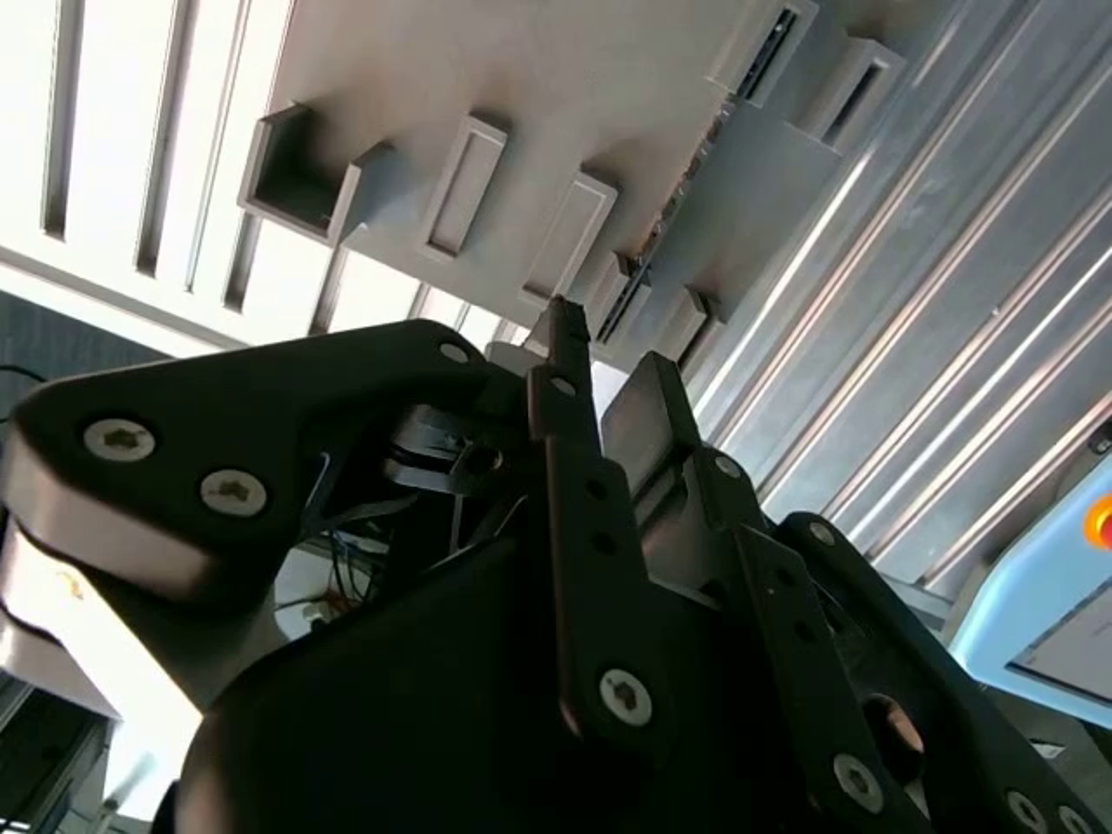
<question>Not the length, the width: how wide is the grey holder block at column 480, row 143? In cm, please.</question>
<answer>1.7</answer>
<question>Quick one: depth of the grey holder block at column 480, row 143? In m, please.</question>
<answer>0.260</answer>
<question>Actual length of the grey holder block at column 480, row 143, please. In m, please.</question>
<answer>0.057</answer>
